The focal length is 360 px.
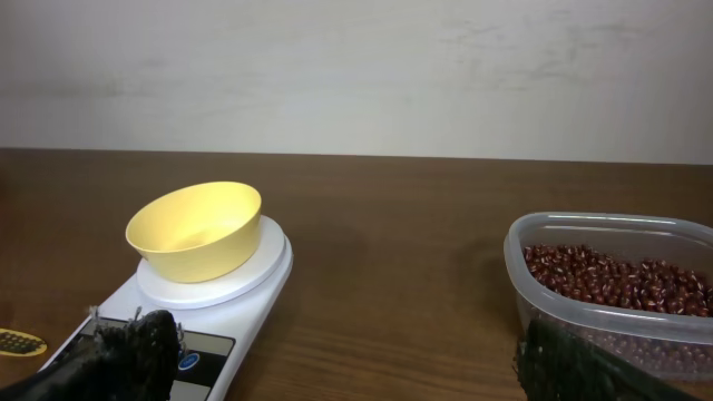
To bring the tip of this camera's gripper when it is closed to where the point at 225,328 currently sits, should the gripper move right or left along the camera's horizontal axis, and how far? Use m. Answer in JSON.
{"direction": "left", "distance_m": 0.104}

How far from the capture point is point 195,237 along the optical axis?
1.236 ft

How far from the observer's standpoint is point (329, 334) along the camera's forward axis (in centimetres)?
30.8

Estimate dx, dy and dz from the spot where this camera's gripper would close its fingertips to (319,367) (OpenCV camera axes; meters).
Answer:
(-0.027, 0.096, 0.187)

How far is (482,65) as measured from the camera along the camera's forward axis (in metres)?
0.528

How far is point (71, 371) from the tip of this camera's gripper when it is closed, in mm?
59

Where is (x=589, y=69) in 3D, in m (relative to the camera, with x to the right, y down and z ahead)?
(0.330, -0.182, 0.500)

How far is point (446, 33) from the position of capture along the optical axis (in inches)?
20.44

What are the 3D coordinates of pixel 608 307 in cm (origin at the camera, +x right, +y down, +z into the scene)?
(15.5, 6.6, 21.8)

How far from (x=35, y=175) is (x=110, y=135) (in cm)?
14.9

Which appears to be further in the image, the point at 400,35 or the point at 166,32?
the point at 166,32

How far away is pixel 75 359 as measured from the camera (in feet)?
0.217

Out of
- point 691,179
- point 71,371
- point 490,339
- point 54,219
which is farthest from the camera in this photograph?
point 54,219

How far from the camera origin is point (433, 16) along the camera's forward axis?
512 millimetres

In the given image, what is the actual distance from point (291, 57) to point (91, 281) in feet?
1.374

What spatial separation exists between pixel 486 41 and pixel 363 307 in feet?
1.354

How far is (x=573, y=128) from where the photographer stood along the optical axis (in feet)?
1.777

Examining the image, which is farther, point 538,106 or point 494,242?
point 538,106

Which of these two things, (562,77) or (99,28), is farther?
(99,28)

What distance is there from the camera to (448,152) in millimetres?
605

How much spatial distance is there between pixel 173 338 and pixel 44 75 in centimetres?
88.9

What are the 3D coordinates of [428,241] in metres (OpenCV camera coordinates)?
(0.086, 0.047, 0.414)

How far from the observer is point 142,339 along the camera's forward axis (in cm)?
8.0

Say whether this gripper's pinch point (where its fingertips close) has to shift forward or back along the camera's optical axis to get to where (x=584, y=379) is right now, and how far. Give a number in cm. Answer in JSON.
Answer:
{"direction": "back", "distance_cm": 2.4}

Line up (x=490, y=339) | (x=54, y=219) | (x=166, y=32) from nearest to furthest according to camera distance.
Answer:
(x=490, y=339) → (x=54, y=219) → (x=166, y=32)

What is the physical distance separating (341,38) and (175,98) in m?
0.341

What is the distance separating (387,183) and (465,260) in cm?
19.8
